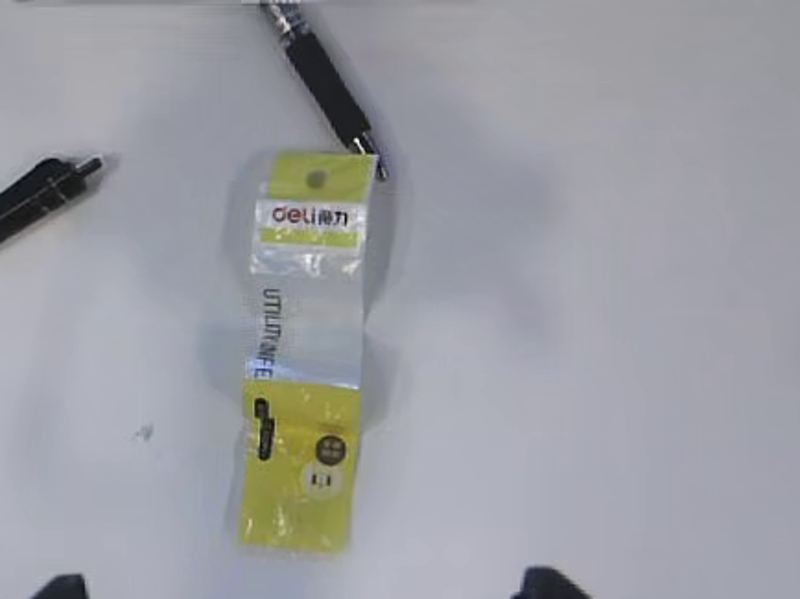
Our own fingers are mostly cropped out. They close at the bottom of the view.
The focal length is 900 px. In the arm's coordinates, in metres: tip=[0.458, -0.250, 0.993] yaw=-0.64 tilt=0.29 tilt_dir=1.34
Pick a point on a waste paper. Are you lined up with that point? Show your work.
Waste paper: pixel (305, 378)
Spot straight below the gripper: (347, 396)
Offset right in the image ≈ -0.014 m
Offset up in the image ≈ 0.006 m
Image right, in the arm's axes = (cos(yaw), sin(yaw)) = (cos(-0.64), sin(-0.64)) = (0.802, -0.597)
Image up, in the arm's axes = (-sin(yaw), cos(yaw)) = (0.597, 0.802)
Move = offset right × image right + offset up × image up = -0.014 × (0.802, -0.597) + 0.006 × (0.597, 0.802) = (-0.008, 0.013) m
Target = tip + move = (0.458, -0.250) + (-0.008, 0.013) = (0.450, -0.237) m
Length of the move = √((-0.008)² + 0.013²) = 0.015 m
Lined up (within 0.02 m)? 0.015 < 0.02, so yes
